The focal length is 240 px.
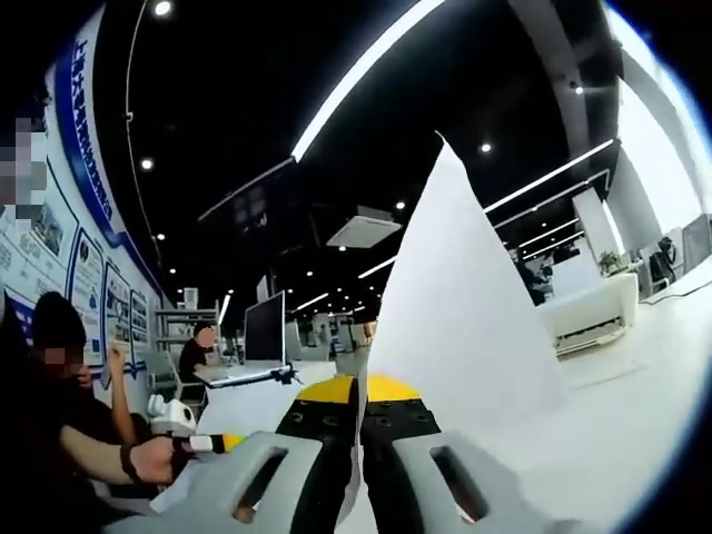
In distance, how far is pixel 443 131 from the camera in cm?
225.5

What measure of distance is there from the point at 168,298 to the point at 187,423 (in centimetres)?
605.1

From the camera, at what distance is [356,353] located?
17.034 ft

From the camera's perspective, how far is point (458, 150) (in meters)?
2.553

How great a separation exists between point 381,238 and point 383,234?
137mm

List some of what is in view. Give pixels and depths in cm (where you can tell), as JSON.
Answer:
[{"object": "white sofa", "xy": [591, 312]}, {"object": "monitor", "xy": [266, 327], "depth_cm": 75.6}, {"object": "white tabletop", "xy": [634, 413]}, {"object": "poster wall", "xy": [68, 257]}, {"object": "seated person", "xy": [198, 350]}, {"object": "paper", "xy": [462, 312]}]

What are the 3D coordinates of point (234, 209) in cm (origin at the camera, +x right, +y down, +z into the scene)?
(-49.1, -24.4, 82.7)

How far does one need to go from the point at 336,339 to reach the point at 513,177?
16.528ft

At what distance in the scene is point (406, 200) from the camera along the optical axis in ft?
11.556

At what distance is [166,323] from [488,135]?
705.3 centimetres

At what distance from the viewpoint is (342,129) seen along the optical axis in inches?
83.66

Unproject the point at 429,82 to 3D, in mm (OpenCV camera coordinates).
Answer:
(697, -1787, 1617)

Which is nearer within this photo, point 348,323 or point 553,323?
point 553,323

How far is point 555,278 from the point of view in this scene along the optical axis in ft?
2.274

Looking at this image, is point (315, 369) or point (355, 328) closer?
point (315, 369)

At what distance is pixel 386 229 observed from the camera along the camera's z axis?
11.782ft

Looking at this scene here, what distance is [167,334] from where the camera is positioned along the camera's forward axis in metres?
4.060
